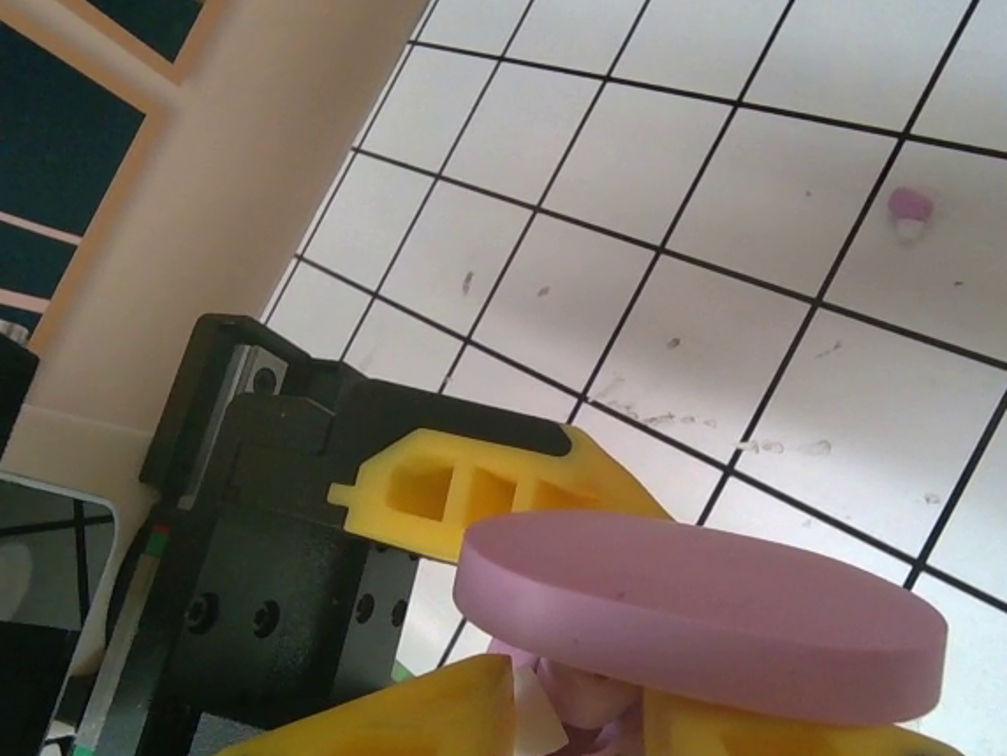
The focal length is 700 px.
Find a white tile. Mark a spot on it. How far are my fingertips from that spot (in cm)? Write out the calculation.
Where the fingertips would meet: pixel (578, 687), depth ≈ 9.3 cm
White tile: pixel (777, 203), depth ≈ 39.0 cm
Forward = object depth − fingertip depth = 39.0 − 9.3 = 29.7 cm
Right of the fingertips ≈ 11.9 cm
Down from the fingertips ≈ -16.2 cm
Distance = √(forward² + right² + down²) = √(29.7² + 11.9² + (-16.2)²) = 35.9 cm
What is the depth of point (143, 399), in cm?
59.3
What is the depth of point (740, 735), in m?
0.069
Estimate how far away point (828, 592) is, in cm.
8.4
